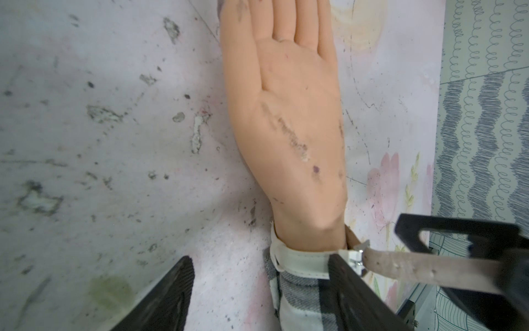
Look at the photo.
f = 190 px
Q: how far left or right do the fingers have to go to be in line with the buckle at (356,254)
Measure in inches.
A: 2.1 inches to the right
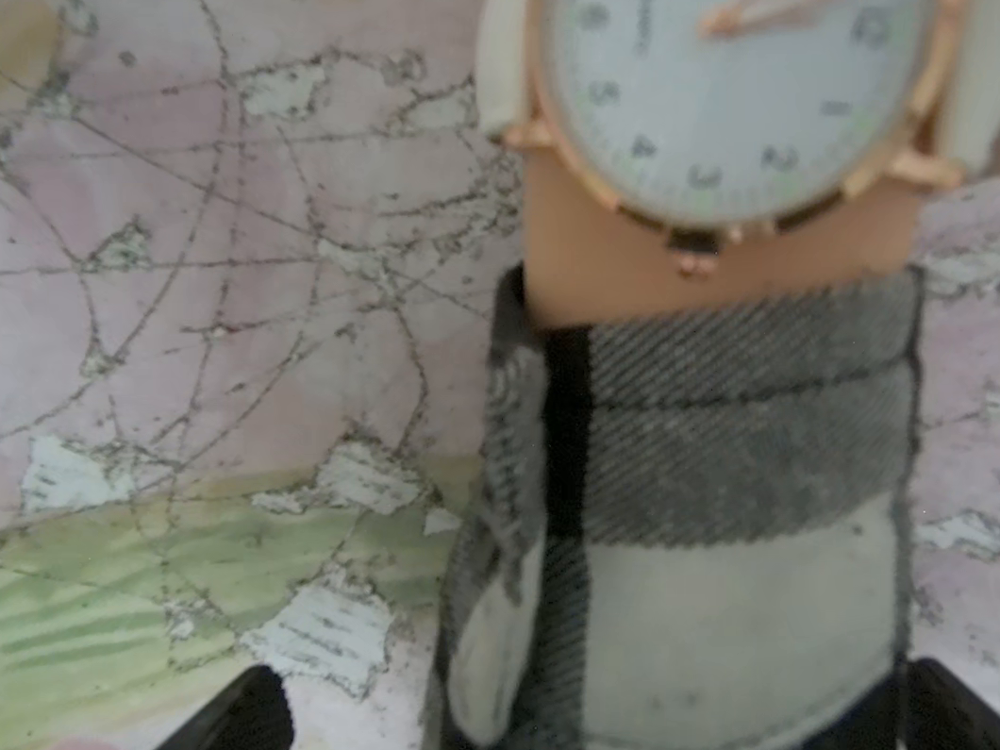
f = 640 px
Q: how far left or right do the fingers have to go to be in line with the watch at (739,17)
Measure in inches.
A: 0.5 inches to the right
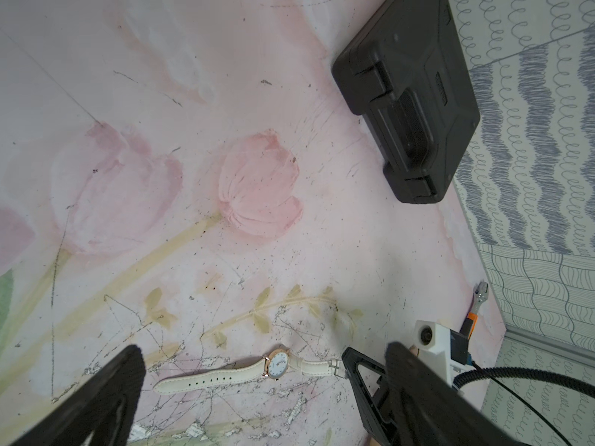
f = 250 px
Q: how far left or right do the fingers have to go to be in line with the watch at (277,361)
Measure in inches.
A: 0.6 inches to the right
